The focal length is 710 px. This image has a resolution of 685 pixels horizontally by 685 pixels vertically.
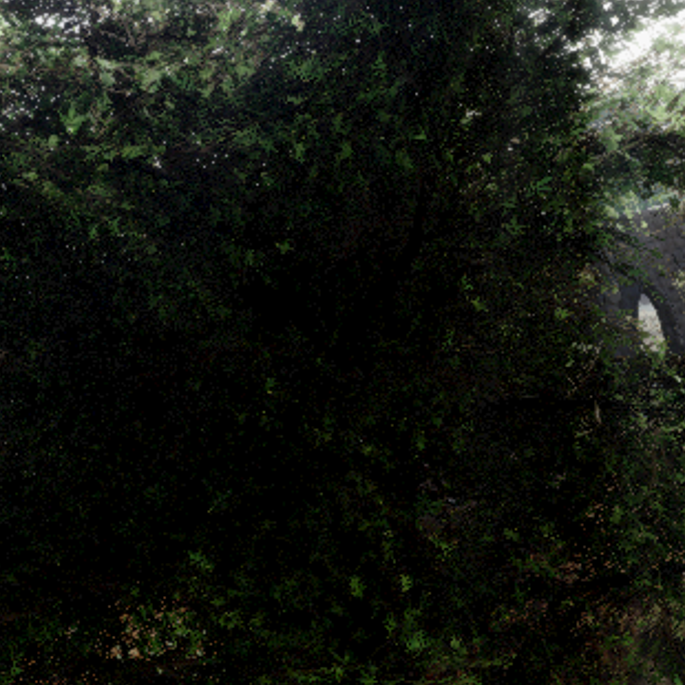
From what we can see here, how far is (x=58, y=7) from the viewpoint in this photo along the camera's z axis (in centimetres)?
464

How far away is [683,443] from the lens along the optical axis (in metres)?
3.66

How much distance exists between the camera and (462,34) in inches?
85.8

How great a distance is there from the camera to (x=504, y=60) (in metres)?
2.39

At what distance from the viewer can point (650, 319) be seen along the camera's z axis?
42826 mm

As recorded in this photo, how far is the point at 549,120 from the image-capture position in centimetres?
246

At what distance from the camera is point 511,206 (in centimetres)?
302
